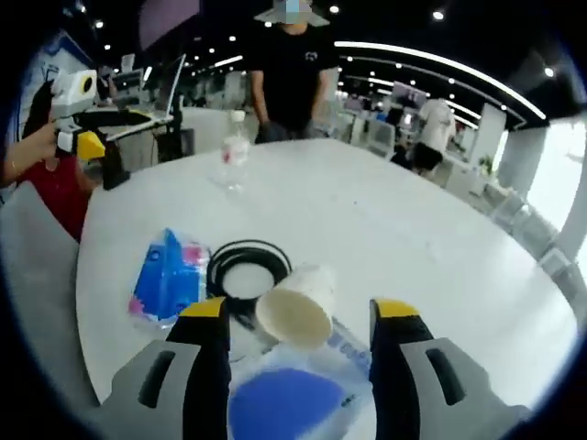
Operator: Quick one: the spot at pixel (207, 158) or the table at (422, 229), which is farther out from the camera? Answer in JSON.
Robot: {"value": "spot at pixel (207, 158)"}
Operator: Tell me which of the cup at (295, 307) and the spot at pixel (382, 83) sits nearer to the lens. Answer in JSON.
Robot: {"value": "cup at (295, 307)"}
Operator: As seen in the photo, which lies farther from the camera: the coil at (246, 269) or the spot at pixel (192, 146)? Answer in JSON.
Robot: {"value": "spot at pixel (192, 146)"}
